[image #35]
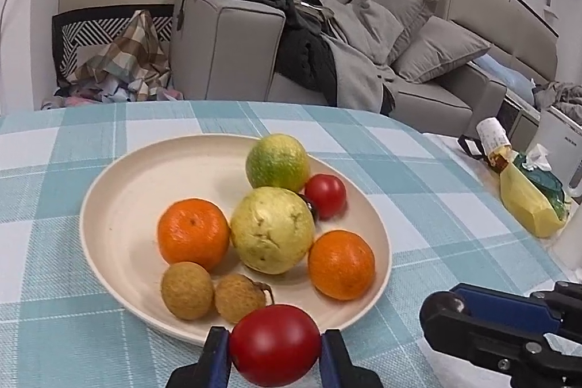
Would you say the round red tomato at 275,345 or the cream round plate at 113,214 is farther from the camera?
cream round plate
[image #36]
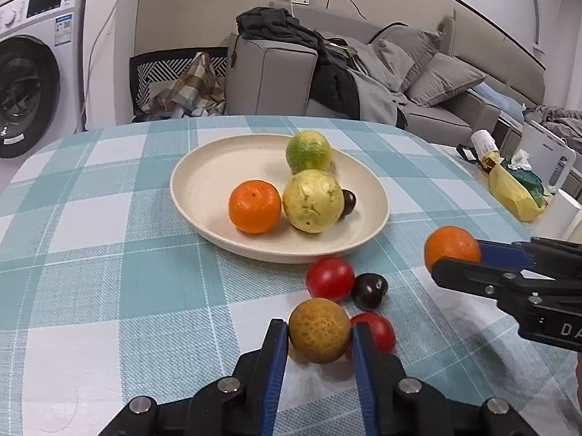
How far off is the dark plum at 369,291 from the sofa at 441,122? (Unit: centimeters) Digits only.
132.9
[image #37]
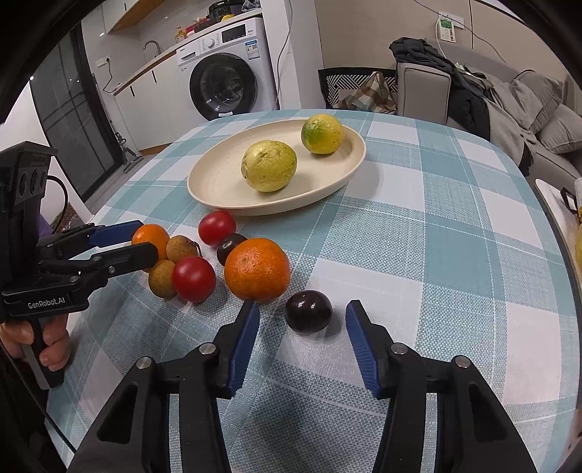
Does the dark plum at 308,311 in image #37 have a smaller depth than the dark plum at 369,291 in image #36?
yes
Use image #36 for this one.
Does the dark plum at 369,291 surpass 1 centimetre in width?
yes
